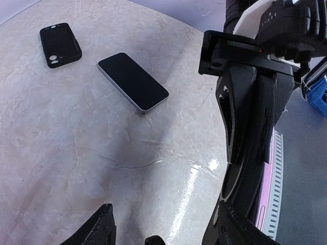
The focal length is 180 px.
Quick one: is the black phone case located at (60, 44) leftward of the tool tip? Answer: yes
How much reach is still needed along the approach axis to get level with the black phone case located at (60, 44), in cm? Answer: Around 30.3 cm forward.
